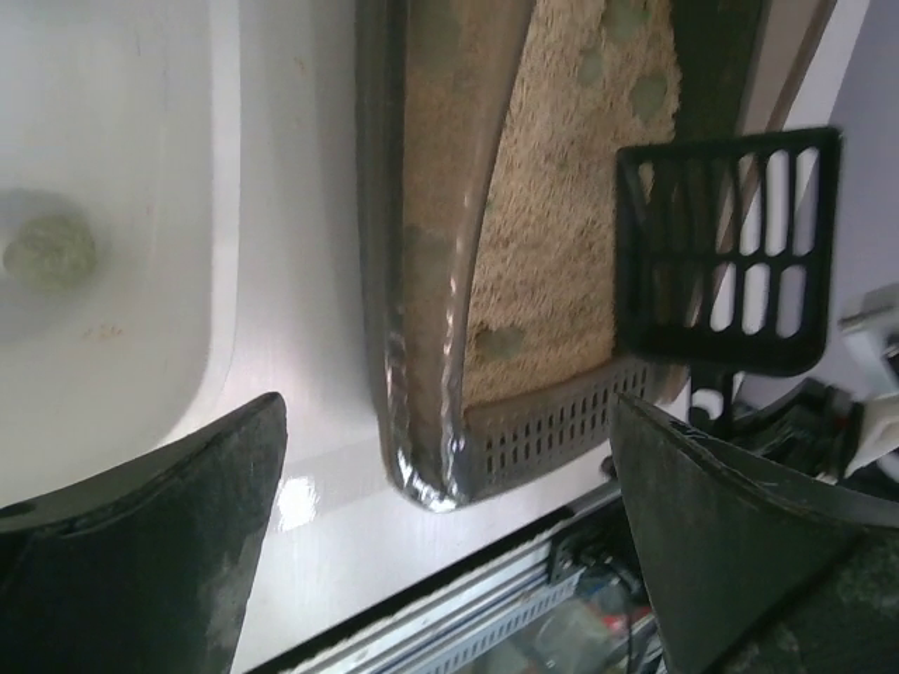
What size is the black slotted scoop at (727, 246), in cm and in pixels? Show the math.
Actual size ≈ 12.3 cm
Edges: (726, 388), (729, 139)
Size in the image = √((729 − 726)² + (388 − 139)²) = 249 px
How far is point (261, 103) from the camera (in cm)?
23.6
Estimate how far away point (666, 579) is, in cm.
10.9
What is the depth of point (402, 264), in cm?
23.4
